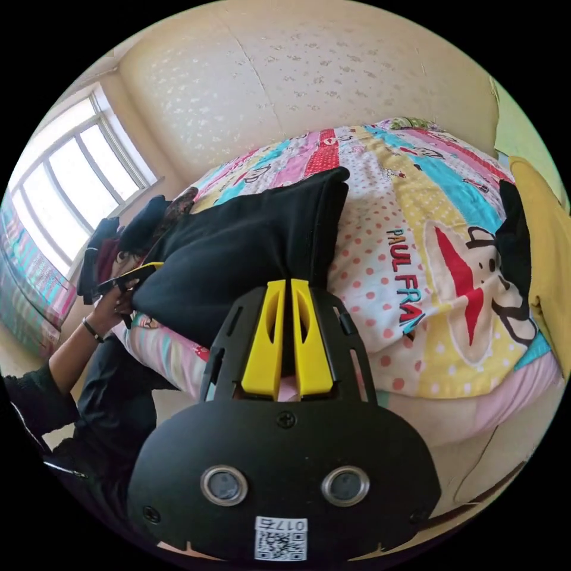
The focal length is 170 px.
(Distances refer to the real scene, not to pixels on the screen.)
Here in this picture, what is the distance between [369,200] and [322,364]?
0.240 metres

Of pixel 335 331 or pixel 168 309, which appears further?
pixel 168 309

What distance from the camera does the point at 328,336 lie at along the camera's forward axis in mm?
78

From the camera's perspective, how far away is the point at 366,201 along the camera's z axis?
0.677 feet

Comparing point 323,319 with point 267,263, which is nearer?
point 323,319

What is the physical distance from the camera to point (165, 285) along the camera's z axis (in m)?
0.196

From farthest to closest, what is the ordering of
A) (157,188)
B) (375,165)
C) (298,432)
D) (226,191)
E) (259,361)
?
(157,188), (226,191), (375,165), (259,361), (298,432)

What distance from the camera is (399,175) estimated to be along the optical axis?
0.767ft

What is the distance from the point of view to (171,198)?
1.277 m

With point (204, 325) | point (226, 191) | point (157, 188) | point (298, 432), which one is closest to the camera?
point (298, 432)

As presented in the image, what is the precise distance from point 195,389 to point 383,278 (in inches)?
8.66

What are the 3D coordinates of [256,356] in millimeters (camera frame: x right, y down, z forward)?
(-12, 29, 69)

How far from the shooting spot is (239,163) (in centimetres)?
84.9

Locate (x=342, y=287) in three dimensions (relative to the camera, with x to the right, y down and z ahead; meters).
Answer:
(0.050, -0.002, 0.139)

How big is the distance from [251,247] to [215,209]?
0.236 m

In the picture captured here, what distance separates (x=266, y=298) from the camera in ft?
0.329

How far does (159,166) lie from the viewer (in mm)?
1097

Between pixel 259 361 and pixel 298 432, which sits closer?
pixel 298 432

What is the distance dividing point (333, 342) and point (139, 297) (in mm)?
293

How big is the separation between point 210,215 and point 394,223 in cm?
34.1

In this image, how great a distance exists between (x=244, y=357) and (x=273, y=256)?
11.1 cm

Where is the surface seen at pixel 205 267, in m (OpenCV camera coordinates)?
(-0.091, -0.026, 0.180)

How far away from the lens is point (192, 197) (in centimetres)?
54.1
